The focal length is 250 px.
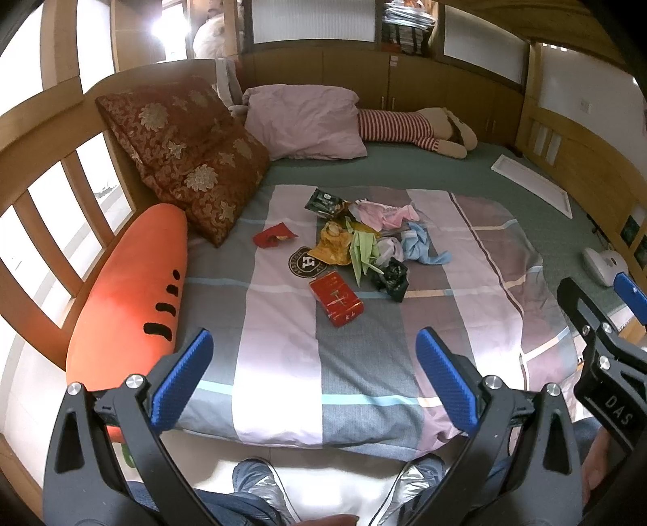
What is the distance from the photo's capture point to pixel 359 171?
0.805 meters

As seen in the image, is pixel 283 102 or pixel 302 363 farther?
pixel 283 102

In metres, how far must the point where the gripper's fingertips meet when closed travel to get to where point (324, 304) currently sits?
0.278

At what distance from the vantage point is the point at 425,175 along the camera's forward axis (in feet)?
2.613

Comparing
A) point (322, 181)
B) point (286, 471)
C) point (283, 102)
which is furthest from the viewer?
point (283, 102)

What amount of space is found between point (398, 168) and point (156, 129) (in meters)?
0.780

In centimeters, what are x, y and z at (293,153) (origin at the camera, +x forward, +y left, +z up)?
(85.9, 7.3, 39.7)

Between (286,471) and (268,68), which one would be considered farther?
(268,68)

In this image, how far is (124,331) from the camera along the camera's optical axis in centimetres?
26.9

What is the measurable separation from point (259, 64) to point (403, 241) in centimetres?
128.9

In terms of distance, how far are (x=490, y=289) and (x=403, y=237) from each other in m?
0.231

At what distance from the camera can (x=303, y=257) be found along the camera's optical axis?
1.684 feet

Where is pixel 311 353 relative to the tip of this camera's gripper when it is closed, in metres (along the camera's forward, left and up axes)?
(0.233, 0.002, -0.108)

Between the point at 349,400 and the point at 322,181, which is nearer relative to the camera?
the point at 349,400

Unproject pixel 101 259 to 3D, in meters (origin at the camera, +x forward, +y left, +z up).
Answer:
(0.389, 0.455, 0.003)

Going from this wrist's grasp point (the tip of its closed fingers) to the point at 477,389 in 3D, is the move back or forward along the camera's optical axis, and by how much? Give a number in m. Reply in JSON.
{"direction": "back", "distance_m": 0.065}

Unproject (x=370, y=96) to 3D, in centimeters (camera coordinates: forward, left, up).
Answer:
(117.1, -32.3, 94.0)

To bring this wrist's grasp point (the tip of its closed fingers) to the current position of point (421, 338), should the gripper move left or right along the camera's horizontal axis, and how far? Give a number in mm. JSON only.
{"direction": "right", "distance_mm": 52}

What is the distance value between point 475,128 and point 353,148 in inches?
42.34

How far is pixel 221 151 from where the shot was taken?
55.6cm

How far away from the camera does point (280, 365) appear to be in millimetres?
351

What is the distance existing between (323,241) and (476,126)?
151.4 centimetres

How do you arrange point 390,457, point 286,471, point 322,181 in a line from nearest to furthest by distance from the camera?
point 390,457, point 286,471, point 322,181

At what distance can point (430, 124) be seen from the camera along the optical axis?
3.197ft

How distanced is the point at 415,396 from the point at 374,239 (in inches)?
10.84

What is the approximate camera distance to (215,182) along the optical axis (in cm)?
52.5

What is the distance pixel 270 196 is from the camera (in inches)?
27.22
